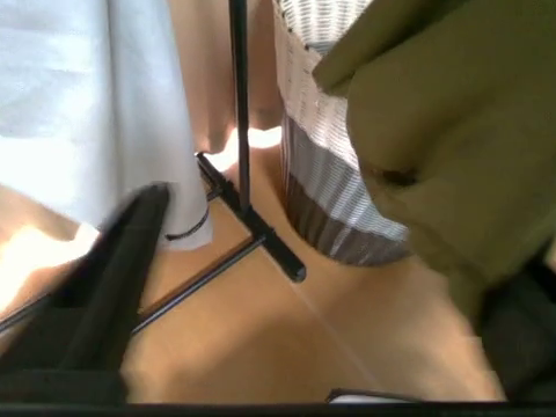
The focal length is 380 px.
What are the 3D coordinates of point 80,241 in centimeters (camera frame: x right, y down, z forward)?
(-42.5, 7.1, 80.2)

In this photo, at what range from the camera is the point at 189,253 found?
82.6cm

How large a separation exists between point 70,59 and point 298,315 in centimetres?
63.7

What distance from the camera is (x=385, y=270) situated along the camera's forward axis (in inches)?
33.17

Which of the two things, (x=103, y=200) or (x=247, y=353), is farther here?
(x=247, y=353)

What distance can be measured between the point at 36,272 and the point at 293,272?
20.93 inches

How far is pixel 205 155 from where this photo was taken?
0.904 m

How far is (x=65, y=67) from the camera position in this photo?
0.849ft

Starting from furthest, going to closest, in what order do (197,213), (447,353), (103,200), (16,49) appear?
(447,353) → (197,213) → (103,200) → (16,49)

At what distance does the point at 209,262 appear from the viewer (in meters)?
0.820

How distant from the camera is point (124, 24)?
0.276 m

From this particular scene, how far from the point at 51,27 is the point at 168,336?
62.0cm

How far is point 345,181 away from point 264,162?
0.397 meters

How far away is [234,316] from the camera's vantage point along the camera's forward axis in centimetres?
76.2

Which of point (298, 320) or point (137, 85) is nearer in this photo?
point (137, 85)

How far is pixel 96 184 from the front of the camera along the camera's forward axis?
358mm

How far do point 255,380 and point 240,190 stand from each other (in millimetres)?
383

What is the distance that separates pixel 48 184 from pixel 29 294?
21.48 inches

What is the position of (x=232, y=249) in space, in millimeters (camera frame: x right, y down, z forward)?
(-103, 91, 843)

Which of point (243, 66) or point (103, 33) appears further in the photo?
point (243, 66)

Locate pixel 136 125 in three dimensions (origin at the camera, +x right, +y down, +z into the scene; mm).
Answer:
(-136, -79, 358)

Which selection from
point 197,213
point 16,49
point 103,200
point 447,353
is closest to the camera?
point 16,49

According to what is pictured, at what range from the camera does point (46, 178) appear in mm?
329
